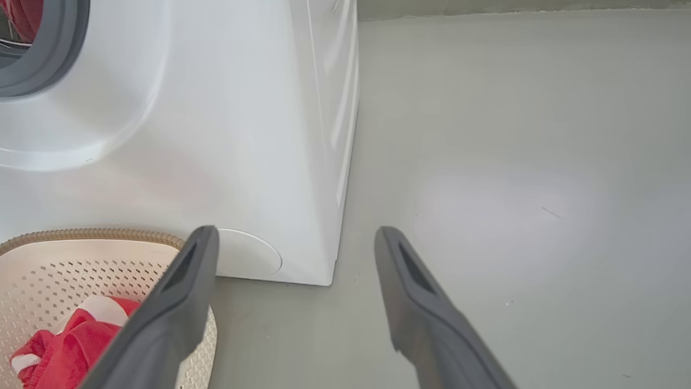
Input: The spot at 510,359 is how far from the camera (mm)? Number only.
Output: 438
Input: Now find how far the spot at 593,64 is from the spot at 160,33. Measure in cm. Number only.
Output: 81.0
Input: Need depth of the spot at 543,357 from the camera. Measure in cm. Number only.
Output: 43.9
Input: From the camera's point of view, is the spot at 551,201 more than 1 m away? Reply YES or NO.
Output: NO
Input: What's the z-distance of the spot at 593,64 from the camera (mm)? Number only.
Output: 791
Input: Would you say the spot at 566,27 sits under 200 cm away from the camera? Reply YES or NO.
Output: YES
